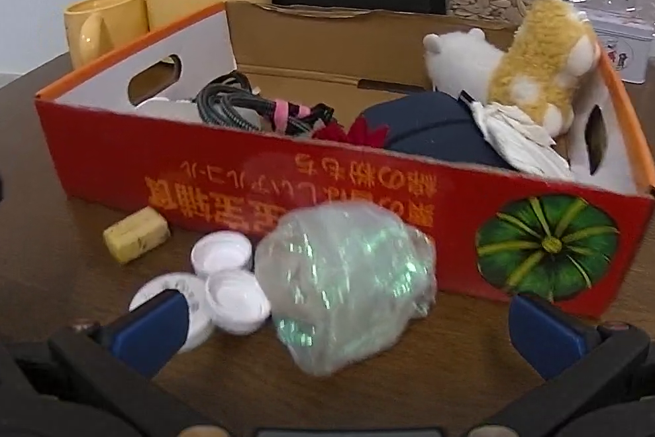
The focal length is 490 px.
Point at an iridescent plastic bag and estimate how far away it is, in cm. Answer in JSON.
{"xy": [344, 274], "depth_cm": 16.3}
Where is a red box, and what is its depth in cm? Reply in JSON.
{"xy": [565, 239], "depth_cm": 18.3}
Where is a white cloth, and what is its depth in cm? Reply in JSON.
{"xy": [520, 140], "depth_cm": 23.2}
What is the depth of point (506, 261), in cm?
19.9
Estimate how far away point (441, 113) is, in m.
0.277
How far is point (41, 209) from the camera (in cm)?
27.9
